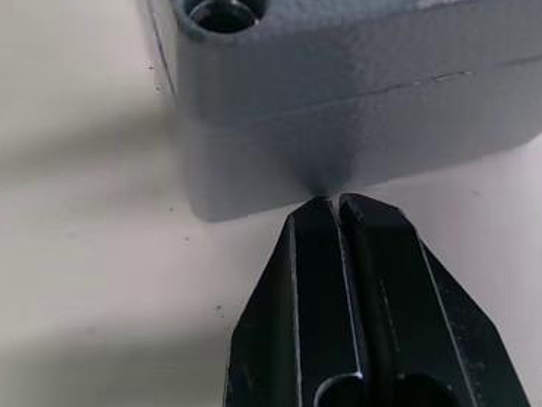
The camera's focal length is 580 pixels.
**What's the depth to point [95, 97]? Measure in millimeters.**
Somewhere near 107 mm.

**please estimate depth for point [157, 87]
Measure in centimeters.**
It's about 10.8 cm away.

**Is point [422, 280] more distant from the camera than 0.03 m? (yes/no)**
yes

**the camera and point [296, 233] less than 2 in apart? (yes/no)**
no

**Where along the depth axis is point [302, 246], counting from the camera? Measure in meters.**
0.077 m from the camera.

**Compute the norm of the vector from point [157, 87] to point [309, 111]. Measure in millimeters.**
My estimate is 49 mm.

